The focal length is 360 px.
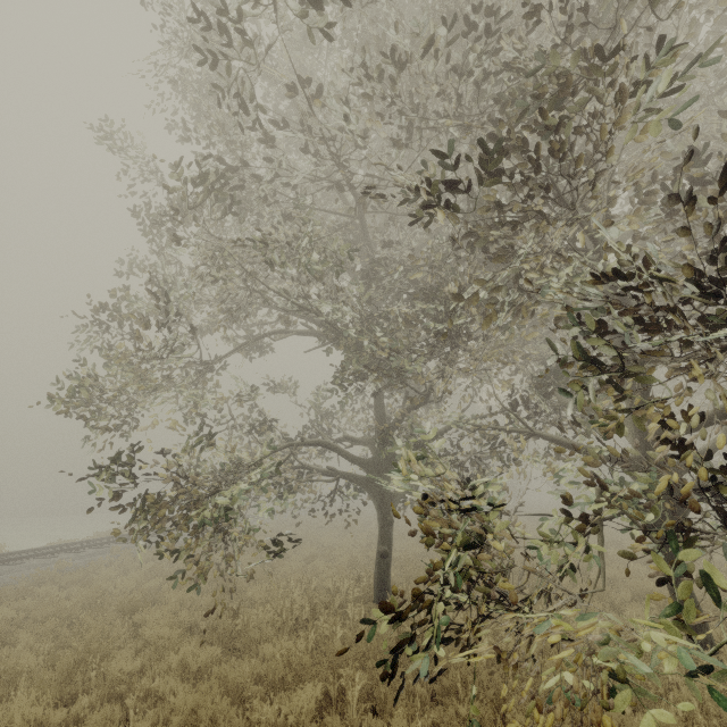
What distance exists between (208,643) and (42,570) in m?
8.86

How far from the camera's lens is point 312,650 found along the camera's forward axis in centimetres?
631

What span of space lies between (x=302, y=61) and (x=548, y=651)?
42.5ft

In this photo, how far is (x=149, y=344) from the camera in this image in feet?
22.1

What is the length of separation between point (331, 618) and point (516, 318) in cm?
666

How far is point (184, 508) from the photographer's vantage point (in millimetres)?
6559

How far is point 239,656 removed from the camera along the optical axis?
676 centimetres

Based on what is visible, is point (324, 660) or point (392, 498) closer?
point (324, 660)

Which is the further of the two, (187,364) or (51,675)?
(187,364)

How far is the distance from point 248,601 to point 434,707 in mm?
6038

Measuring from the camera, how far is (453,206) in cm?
342

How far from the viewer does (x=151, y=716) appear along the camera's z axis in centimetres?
494

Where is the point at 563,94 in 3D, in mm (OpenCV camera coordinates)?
(1765, -2364, 3199)

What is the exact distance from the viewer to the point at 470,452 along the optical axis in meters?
8.73

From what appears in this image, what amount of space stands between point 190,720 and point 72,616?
6521mm

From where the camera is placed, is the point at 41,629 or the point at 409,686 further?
the point at 41,629

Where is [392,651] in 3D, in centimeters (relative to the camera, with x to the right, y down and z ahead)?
(21, 206, 260)

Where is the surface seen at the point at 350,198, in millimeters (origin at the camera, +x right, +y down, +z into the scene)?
(-405, -5126, 11273)

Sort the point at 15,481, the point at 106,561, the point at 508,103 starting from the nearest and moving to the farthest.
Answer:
the point at 508,103, the point at 106,561, the point at 15,481

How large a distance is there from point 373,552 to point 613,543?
10.5 meters

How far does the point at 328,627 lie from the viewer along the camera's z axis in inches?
261

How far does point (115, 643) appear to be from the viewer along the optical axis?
24.2ft

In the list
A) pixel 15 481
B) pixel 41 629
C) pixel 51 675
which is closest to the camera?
pixel 51 675
